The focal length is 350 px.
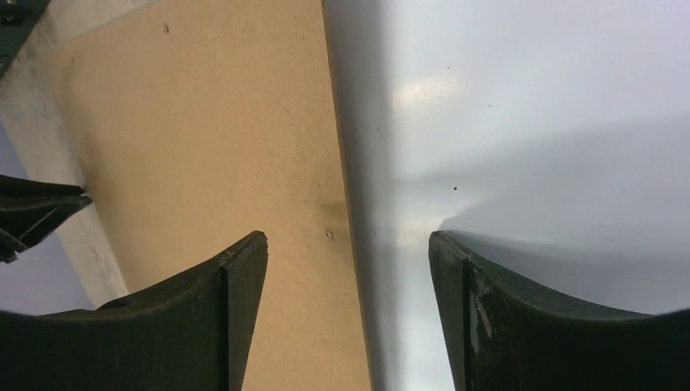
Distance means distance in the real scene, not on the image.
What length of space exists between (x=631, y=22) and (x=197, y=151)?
8.83 inches

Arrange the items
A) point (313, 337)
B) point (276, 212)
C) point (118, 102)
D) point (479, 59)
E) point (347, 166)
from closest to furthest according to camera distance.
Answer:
point (479, 59) < point (347, 166) < point (276, 212) < point (313, 337) < point (118, 102)

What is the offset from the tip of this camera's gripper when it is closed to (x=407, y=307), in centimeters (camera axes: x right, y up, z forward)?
(3.0, -3.9, 3.0)

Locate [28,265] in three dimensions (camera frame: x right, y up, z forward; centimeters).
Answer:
(-57.5, -11.4, 62.0)

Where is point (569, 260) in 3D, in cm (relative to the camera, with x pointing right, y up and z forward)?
(7.8, -2.1, 12.6)

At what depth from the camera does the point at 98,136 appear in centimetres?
33.7

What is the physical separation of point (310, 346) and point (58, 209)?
0.359 m

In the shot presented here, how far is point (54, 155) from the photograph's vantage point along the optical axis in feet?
1.503

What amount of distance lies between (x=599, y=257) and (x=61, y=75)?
17.66 inches

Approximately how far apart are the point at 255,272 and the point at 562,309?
98mm

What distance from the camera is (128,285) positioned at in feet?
1.519

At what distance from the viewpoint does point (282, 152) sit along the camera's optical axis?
17.9 cm

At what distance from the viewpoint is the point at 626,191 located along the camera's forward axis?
0.109 m

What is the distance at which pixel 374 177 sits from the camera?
0.163 metres

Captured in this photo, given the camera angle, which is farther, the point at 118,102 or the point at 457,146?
the point at 118,102

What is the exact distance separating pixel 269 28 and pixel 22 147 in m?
0.611

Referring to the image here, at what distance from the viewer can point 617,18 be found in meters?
0.097

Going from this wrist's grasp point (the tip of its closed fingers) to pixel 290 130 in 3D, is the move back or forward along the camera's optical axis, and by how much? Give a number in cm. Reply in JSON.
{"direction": "forward", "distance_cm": 2.1}

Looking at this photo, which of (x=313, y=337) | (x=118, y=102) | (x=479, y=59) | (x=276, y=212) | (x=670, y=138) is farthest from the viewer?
(x=118, y=102)

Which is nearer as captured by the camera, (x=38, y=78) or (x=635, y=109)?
(x=635, y=109)

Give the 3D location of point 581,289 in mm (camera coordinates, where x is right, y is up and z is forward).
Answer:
(83, -32, 127)

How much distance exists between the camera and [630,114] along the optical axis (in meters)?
0.102

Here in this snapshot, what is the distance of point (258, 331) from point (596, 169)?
25.3 cm

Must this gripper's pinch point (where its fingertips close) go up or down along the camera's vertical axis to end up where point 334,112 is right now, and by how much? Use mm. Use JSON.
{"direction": "up", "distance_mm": 54}

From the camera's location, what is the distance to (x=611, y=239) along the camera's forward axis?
0.116 metres

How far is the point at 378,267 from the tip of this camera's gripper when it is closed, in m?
0.040

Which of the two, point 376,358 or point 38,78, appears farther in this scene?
point 38,78
